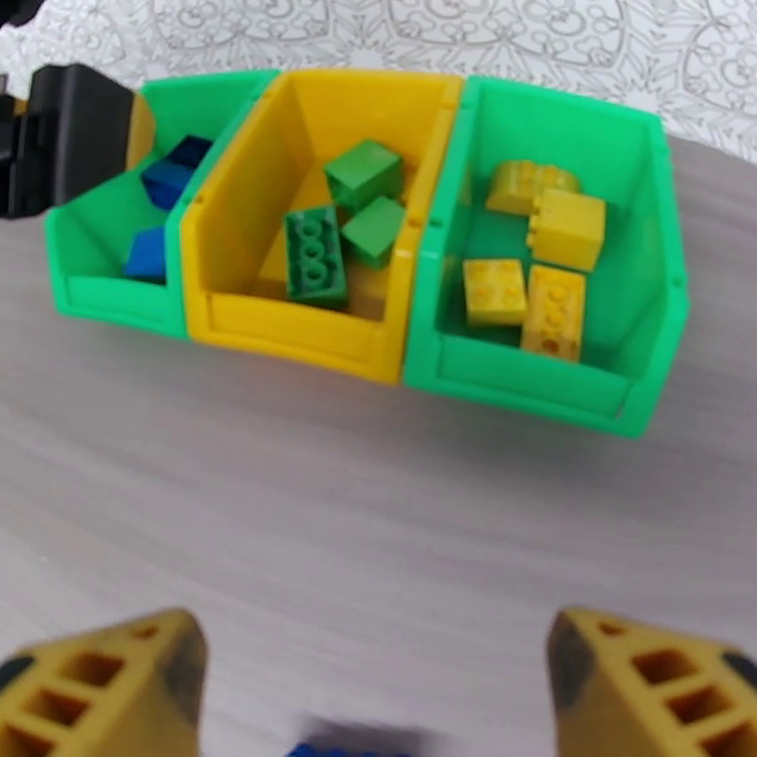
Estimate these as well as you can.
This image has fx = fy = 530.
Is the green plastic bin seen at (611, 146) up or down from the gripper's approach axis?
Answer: It's up.
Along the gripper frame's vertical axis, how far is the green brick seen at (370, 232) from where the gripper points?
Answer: You'd move 0.025 metres up.
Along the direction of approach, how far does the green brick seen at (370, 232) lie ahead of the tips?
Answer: Still 0.247 metres.
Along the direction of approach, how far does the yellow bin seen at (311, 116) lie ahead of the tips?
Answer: Still 0.303 metres.
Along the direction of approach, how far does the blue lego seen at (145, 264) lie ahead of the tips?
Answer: Still 0.239 metres.
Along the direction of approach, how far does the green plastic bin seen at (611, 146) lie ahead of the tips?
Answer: Still 0.243 metres.
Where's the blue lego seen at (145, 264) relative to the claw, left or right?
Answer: Confirmed: left.
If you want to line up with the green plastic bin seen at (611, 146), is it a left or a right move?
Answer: Right!
